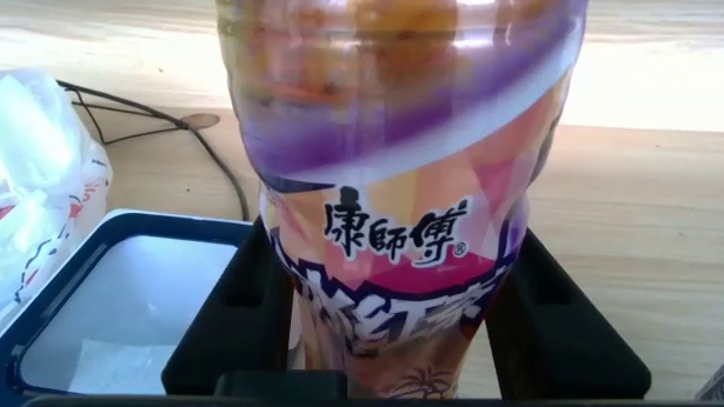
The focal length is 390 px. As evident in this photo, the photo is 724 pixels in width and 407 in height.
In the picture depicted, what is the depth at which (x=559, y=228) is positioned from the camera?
307mm

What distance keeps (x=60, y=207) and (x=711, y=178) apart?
0.527m

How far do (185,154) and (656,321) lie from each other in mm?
413

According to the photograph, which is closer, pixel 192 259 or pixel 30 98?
pixel 192 259

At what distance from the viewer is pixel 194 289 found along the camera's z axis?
157 mm

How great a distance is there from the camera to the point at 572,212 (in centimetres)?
32.4

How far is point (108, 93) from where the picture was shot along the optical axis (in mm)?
437

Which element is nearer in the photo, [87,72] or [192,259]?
[192,259]

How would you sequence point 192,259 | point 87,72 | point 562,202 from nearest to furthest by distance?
point 192,259, point 562,202, point 87,72

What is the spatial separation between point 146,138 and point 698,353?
19.47 inches

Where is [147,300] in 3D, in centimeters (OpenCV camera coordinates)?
(-8.6, 3.9, 15.2)

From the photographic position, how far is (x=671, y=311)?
24.8cm

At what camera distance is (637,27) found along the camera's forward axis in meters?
0.346

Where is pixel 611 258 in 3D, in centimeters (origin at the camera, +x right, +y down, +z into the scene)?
(17.9, 4.0, 28.3)

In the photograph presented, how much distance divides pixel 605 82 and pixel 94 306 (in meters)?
0.440

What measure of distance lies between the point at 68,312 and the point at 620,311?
29.4 cm

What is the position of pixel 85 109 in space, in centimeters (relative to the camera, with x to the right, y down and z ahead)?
(-32.6, -11.0, 44.6)

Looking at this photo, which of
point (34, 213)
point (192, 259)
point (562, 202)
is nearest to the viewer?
point (192, 259)

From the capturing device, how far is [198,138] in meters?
0.423

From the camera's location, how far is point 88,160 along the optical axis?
0.907ft

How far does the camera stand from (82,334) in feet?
0.459

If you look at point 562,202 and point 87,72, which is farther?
point 87,72

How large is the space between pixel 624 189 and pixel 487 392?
0.842ft
